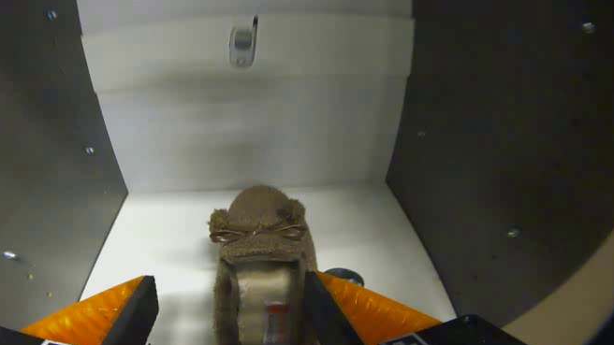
Operator: whether pixel 33,150 is farther from the viewer than the shoe cabinet at pixel 241,113
Format: JSON
Robot: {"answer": false}
Operator: Between pixel 327,7 and pixel 475,273, which is further from where the shot was taken? Format: JSON
Robot: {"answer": "pixel 327,7"}
Operator: For this image, determine the depth of pixel 115,265. Measure in cm. Format: JSON
Robot: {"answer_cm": 24}
Operator: 40 cm — is pixel 457,165 closer than that to the camera? Format: JSON
Robot: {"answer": true}
Operator: What is the depth value of pixel 478,150, in cm? Format: JSON
Robot: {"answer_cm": 22}
Operator: For this image, determine the depth of pixel 466,123. Measure in cm. Format: JSON
Robot: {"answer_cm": 23}
